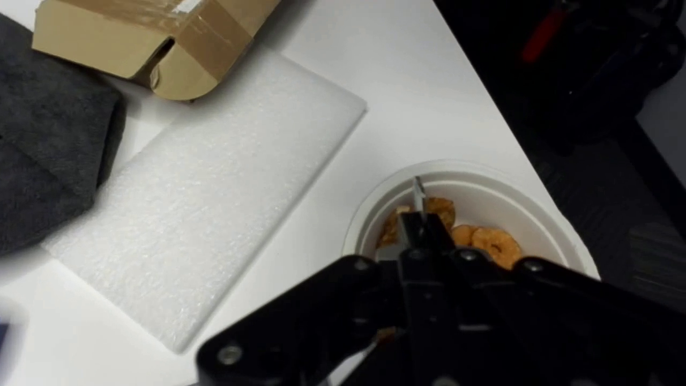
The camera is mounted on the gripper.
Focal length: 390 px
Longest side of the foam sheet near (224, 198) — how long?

9.1 inches.

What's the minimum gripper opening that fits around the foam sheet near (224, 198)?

4.5 inches.

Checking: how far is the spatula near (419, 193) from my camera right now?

8.7 inches.

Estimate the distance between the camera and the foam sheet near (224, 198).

11.1 inches.

